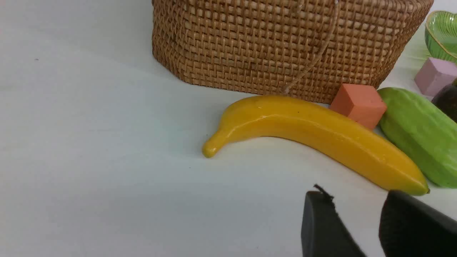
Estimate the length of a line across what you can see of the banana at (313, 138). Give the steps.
Actual size ≈ 15.9 cm
Endpoints: (219, 122), (406, 155)
Size in the image = √((406 − 219)² + (155 − 122)²) = 190 px
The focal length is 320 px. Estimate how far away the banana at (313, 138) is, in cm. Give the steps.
Distance = focal length × actual size / size in the image = 320 × 15.9 / 190 = 26.8 cm
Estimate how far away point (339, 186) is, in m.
0.278
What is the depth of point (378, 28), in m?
0.280
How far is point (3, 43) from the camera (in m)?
0.310
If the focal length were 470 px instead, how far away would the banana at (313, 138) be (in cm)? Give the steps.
Distance = focal length × actual size / size in the image = 470 × 15.9 / 190 = 39.3 cm
